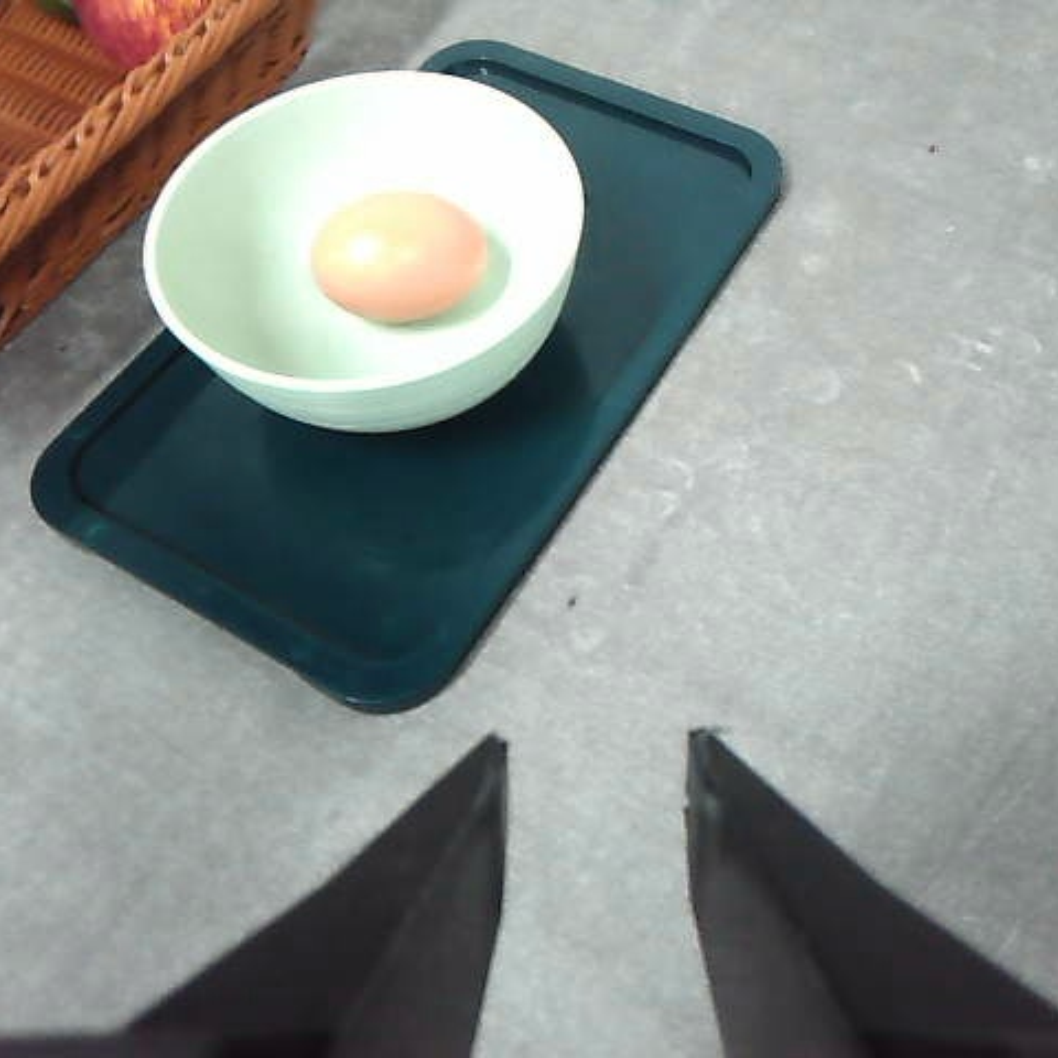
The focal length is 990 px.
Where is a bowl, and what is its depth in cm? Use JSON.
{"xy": [245, 203], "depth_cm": 33.8}
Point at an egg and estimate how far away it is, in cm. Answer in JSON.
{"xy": [395, 254], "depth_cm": 33.2}
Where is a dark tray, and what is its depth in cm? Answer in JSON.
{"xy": [362, 556], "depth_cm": 31.6}
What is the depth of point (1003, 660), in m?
0.296
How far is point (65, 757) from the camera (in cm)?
29.2
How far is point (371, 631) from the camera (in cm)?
30.3
